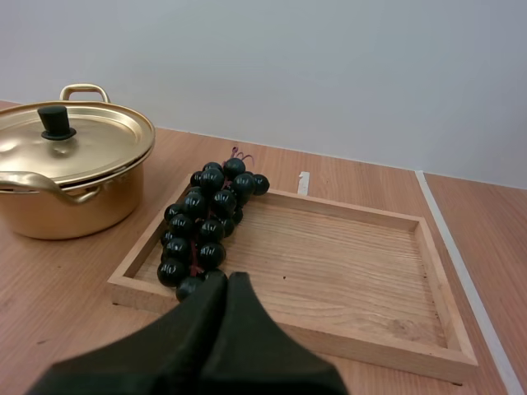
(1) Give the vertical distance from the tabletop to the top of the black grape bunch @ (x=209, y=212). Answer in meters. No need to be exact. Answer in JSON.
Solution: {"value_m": 0.07}
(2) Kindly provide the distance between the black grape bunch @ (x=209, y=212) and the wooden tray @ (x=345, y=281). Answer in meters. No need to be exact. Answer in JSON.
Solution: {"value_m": 0.13}
